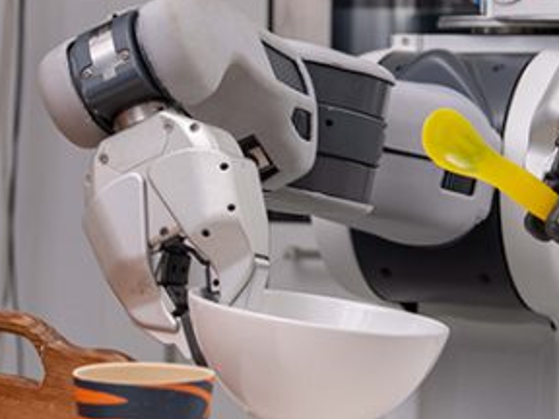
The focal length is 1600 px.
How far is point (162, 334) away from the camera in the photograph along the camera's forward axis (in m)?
1.04

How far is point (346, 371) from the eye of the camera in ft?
2.93

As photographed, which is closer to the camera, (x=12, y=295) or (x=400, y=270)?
(x=400, y=270)

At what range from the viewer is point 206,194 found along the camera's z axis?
1.02m

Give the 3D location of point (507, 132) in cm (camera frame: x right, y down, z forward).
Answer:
(21, -7, 148)

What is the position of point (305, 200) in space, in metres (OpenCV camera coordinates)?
(0.02, -0.01, 1.33)

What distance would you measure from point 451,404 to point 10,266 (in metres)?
1.78

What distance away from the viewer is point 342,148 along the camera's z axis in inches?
51.9

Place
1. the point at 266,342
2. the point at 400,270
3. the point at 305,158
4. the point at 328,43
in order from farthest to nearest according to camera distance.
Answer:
the point at 328,43 → the point at 400,270 → the point at 305,158 → the point at 266,342

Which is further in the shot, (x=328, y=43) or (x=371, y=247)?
(x=328, y=43)

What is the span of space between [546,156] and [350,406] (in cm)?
21

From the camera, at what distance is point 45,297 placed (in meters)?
3.29

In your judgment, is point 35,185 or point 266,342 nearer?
point 266,342

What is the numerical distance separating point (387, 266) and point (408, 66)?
196 millimetres

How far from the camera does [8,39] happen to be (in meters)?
3.25

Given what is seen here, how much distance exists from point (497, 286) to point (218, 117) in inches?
18.2

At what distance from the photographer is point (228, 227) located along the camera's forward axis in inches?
40.4

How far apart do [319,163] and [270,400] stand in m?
0.42

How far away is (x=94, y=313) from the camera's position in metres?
3.18

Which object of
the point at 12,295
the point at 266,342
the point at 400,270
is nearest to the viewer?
the point at 266,342

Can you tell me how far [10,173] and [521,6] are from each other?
1896mm

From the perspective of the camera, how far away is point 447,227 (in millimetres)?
1479

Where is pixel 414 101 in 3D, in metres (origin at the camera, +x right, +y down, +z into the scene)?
(0.12, -0.10, 1.45)
